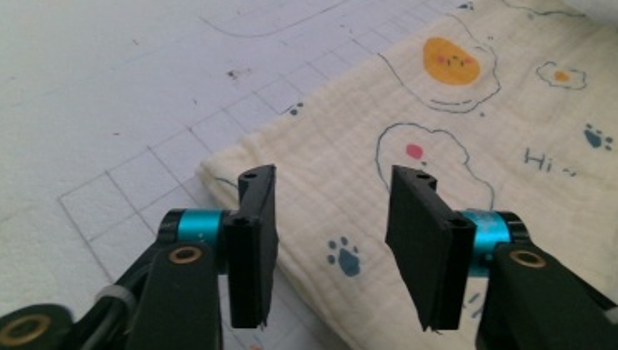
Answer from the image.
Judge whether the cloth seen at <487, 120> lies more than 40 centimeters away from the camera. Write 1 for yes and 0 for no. 0
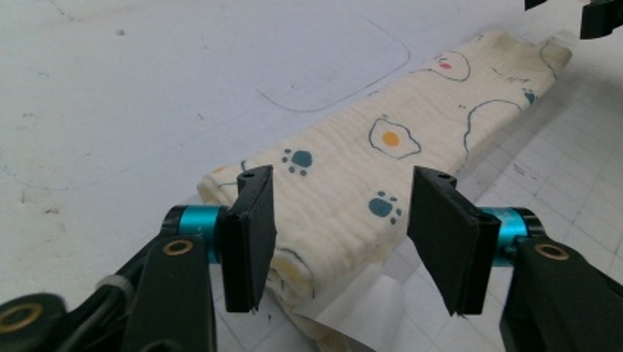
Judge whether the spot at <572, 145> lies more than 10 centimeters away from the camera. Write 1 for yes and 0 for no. 1
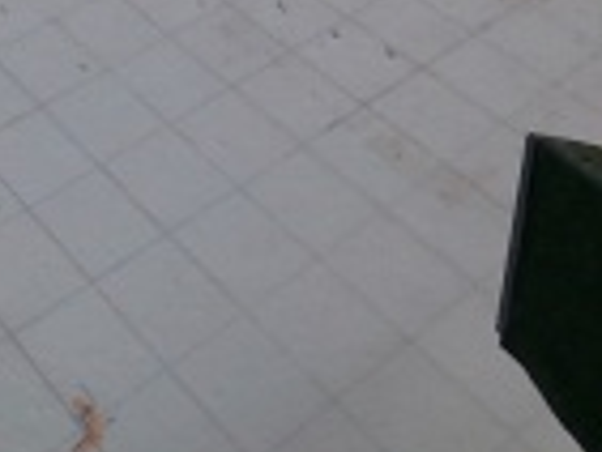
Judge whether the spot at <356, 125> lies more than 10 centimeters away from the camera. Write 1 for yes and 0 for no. 1
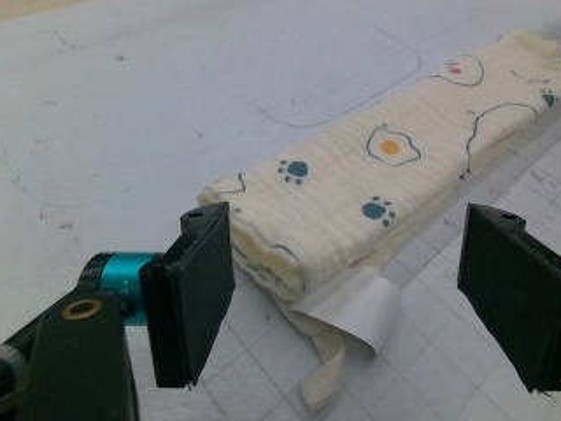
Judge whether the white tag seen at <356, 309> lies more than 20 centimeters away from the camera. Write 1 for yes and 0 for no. 0
